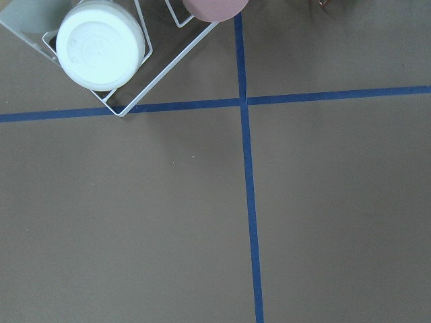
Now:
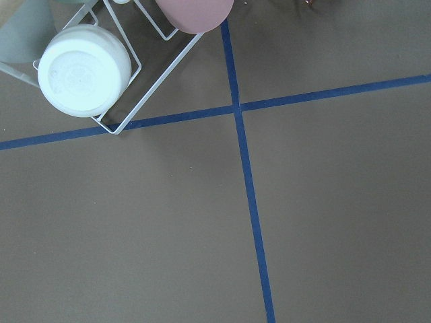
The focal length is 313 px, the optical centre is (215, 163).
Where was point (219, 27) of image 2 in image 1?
[232, 20]
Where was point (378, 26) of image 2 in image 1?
[386, 34]
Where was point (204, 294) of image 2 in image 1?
[195, 283]
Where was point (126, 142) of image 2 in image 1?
[130, 126]
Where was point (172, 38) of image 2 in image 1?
[185, 25]
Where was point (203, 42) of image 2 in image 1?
[215, 33]
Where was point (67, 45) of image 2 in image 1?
[89, 15]
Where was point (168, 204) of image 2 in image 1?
[167, 191]
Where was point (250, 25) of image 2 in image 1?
[263, 21]
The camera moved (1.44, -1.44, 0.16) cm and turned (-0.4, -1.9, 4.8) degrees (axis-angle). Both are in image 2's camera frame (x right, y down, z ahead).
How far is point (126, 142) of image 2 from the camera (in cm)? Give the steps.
Match in image 1: (130, 126)
Lens distortion: small
With the camera's turn undone = (130, 126) rotated by (0.4, 1.9, -4.8) degrees = (138, 131)
Parallax in x = 138 − 126 = 12 px
Pixels from centre = 138 − 215 = -77 px
Depth = (focal length × move right − pixels from centre × move ahead) / parallax = (313 × 1.44 − (-77) × 0.16) / 12 = (450.72 − (-12.32)) / 12 = 463.04 / 12 = 38.6 cm
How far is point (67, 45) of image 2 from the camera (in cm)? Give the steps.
Match in image 1: (89, 15)
Lens distortion: small
With the camera's turn undone = (89, 15) rotated by (0.4, 1.9, -4.8) degrees = (89, 25)
Parallax in x = 89 − 67 = 22 px
Pixels from centre = 89 − 215 = -126 px
Depth = (focal length × move right − pixels from centre × move ahead) / parallax = (313 × 1.44 − (-126) × 0.16) / 22 = (450.72 − (-20.16)) / 22 = 470.88 / 22 = 21.4 cm
